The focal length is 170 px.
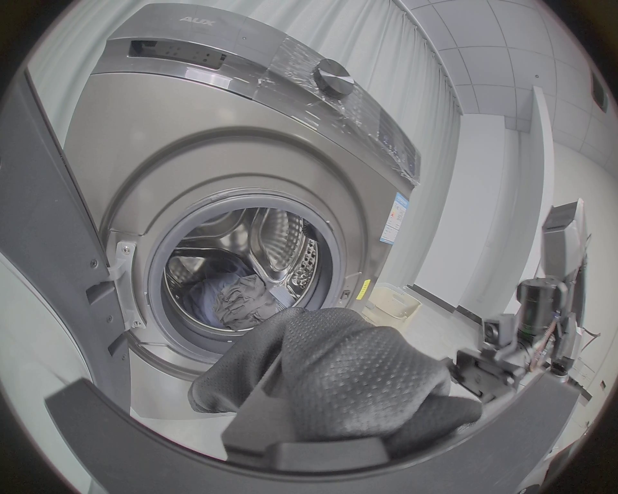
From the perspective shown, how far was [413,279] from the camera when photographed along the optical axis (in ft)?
7.02

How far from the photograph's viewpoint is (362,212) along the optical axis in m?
0.28

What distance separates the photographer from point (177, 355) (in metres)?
0.20

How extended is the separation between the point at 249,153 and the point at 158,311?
0.774 feet

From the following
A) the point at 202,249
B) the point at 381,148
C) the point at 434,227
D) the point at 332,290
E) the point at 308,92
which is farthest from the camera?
the point at 434,227

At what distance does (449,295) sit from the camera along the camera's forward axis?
179.0 cm

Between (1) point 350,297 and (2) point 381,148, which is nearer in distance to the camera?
(2) point 381,148

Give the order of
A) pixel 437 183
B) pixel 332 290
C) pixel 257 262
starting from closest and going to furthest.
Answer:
pixel 332 290 → pixel 257 262 → pixel 437 183

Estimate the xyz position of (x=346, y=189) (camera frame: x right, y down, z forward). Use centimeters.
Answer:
(6.0, -8.9, 25.0)

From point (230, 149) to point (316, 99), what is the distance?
0.12 metres

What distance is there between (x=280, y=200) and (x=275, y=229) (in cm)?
35.1

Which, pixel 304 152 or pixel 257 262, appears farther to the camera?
pixel 257 262

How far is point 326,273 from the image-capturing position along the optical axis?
0.32 metres

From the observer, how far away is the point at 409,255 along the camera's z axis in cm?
172.8

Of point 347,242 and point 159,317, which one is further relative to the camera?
point 347,242

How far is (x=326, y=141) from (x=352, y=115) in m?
0.06

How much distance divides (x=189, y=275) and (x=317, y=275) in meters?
0.40

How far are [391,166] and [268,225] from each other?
1.254 ft

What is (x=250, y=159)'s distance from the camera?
17.1 centimetres

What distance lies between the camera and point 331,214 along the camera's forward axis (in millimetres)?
261

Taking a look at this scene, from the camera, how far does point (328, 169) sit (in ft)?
0.73

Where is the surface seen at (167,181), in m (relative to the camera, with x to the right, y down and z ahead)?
(-0.146, -0.068, 0.135)

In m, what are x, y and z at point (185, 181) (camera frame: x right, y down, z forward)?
(-0.130, -0.069, 0.146)
